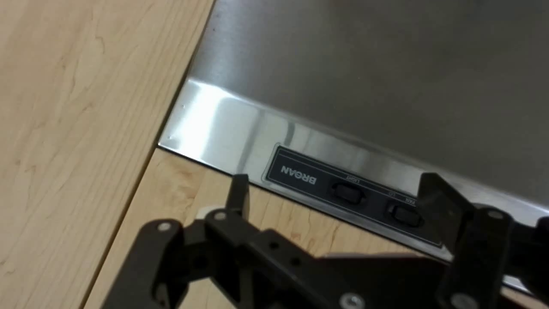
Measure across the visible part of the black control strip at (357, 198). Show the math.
Real size ~ 2.9 cm
Opposite edges: (352, 213), (365, 179)
Size in pixels = sqrt((365 - 352)**2 + (213 - 179)**2) = 36 px
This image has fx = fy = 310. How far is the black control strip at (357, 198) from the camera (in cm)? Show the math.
Distance = focal length * real size / size in pixels = 310 * 2.9 / 36 = 25.0 cm
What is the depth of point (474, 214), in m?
0.12
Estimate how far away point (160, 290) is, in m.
0.08
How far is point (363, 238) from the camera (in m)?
0.25
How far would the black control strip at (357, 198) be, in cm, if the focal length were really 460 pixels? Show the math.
Distance = focal length * real size / size in pixels = 460 * 2.9 / 36 = 37.1 cm
